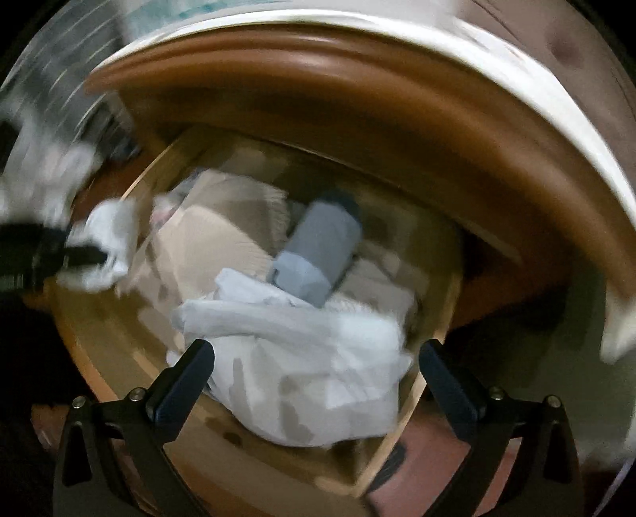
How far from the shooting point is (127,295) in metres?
0.243

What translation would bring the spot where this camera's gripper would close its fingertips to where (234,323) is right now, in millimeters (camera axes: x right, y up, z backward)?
(-47, 6, -1)

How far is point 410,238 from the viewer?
271mm

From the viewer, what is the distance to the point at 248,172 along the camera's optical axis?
0.308 meters

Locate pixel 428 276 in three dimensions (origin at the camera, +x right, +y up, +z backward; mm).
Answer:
(124, -7, -252)

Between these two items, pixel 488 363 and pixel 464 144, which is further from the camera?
pixel 488 363

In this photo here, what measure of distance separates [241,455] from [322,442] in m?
0.057

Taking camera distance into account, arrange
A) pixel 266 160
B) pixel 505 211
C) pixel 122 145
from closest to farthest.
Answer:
pixel 505 211, pixel 266 160, pixel 122 145

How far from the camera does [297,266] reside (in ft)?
0.599

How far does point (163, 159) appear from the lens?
0.245 meters

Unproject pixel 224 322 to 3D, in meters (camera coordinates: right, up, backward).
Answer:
(-0.053, -0.030, -0.132)

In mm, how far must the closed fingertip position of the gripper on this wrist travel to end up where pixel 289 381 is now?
33

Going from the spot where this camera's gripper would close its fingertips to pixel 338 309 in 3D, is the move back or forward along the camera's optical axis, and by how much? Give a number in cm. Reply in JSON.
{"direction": "forward", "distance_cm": 6.4}

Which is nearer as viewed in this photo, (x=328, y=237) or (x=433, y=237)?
(x=328, y=237)

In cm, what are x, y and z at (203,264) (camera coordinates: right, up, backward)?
(-10.2, 0.5, -20.5)

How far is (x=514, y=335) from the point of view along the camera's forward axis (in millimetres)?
221

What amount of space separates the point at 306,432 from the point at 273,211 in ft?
0.615

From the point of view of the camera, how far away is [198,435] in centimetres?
12.7

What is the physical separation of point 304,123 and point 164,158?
0.239 m

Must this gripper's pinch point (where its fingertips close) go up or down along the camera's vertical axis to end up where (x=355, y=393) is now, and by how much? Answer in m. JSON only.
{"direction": "down", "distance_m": 0.032}

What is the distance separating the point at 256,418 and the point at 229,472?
4.4 centimetres

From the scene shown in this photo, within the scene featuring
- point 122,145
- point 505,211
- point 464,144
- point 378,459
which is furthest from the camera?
point 122,145

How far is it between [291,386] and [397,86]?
0.149 m

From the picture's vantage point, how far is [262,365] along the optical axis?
0.446 ft

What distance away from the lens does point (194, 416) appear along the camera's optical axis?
0.140 meters
